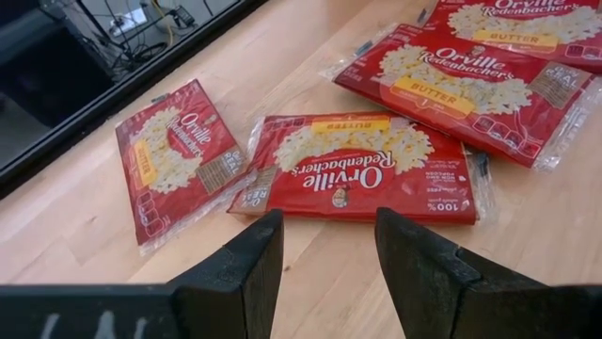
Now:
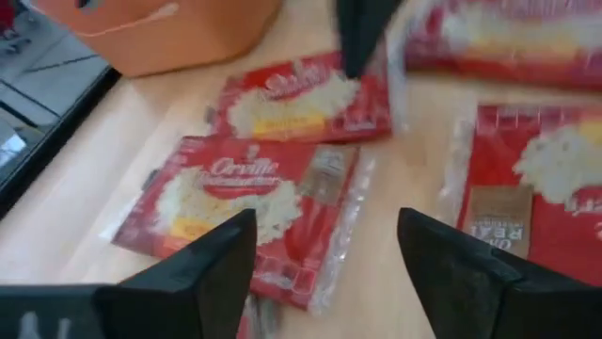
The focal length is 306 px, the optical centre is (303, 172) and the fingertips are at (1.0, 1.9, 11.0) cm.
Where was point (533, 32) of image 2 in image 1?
out of view
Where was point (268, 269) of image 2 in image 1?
[497, 130]
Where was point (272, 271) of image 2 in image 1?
[500, 133]
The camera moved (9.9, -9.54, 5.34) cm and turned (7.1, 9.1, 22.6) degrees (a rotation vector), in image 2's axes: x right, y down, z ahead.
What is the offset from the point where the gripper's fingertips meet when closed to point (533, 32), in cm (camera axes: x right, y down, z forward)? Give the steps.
Match in image 1: out of view, so can't triangulate
Estimated depth ≈ 20.4 cm
Right of the camera ≈ 15.6 cm
Down from the camera ≈ -9.5 cm
From the fingertips = (right, down, depth) − fingertips = (15.6, -9.5, 20.4) − (1.0, 1.9, 11.0) = (14.6, -11.4, 9.4) cm
Between the fingers? no
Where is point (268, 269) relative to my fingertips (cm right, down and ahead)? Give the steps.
Match in image 1: (497, 130)
Lens distortion: small
With the camera's turn undone = (497, 130) rotated by (-7.1, -9.1, -22.6) degrees = (412, 114)
Shift in y = 114 − 269 = -155 px
Pixels from centre = 114 − 172 = -58 px
Depth = (focal length × move down − pixels from centre × move ahead) ÷ shift = (306 × (-9.54) − (-58) × 5.34) ÷ (-155) = (-2919.24 − (-309.72)) ÷ (-155) = -2609.52 ÷ (-155) = 16.8 cm
Right of the camera = (x − centre x) × depth ÷ focal length = (268 − 303) × 16.8 ÷ 306 = -1.9 cm
Down from the camera = (y − centre y) × depth ÷ focal length = (269 − 172) × 16.8 ÷ 306 = 5.3 cm
From the fingertips = (right, down, depth) − fingertips = (-1.9, 5.3, 16.8) − (1.0, 1.9, 11.0) = (-2.9, 3.4, 5.8) cm
Between the fingers? no
